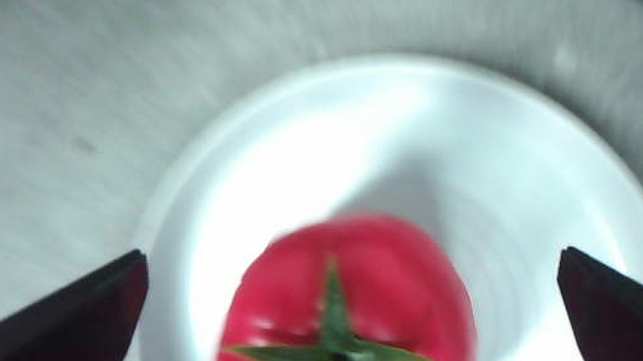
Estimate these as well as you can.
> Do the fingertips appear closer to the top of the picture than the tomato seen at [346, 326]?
yes
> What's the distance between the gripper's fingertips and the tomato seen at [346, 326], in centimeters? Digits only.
2.6
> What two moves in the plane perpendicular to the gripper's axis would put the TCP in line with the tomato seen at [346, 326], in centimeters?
0.2 left, 2.4 down
